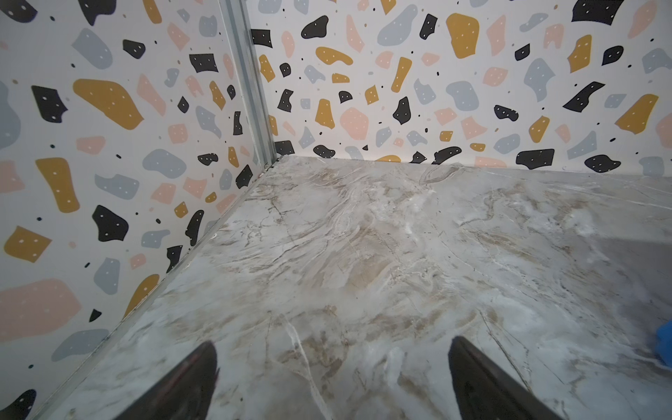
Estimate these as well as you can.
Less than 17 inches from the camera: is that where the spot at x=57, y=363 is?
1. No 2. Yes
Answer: 2
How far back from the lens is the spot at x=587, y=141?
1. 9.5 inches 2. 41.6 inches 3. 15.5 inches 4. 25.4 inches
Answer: 3
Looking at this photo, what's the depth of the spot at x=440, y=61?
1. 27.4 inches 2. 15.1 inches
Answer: 2
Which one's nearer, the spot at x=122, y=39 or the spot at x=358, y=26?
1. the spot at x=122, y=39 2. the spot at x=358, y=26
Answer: 1
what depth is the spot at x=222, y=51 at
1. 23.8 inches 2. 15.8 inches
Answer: 2
